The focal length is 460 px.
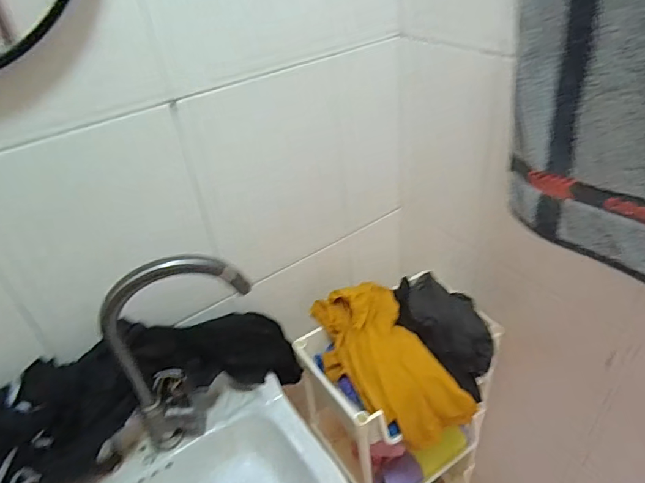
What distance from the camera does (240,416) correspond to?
787mm

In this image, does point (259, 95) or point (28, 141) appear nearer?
point (28, 141)

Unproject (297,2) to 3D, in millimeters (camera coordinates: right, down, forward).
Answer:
(-38, -361, 705)

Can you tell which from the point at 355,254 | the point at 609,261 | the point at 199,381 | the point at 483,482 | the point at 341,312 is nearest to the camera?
the point at 609,261

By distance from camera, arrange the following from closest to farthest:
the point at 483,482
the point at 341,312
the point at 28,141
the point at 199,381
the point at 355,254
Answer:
the point at 28,141 → the point at 199,381 → the point at 341,312 → the point at 355,254 → the point at 483,482

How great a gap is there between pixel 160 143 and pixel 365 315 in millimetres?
429

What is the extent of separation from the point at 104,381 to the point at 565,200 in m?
0.630

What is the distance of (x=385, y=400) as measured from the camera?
2.426ft

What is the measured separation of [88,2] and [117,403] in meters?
0.518

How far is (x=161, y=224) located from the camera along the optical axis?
70.9 centimetres

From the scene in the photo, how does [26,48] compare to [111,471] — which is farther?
[111,471]

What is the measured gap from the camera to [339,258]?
936 millimetres

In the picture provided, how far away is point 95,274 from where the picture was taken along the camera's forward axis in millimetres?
700

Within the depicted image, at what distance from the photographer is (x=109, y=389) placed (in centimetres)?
65.5

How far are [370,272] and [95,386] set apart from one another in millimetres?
560

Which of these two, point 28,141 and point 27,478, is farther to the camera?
point 27,478

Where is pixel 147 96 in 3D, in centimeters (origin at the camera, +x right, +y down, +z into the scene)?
(-22.1, -18.4, 59.8)

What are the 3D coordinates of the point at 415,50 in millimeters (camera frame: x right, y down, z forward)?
(161, -332, 801)

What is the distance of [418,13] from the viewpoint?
78.3 centimetres

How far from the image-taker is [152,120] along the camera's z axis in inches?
24.64

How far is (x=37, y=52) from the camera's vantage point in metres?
0.511

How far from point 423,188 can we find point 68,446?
30.14 inches

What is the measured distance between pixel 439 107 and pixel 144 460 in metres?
0.810
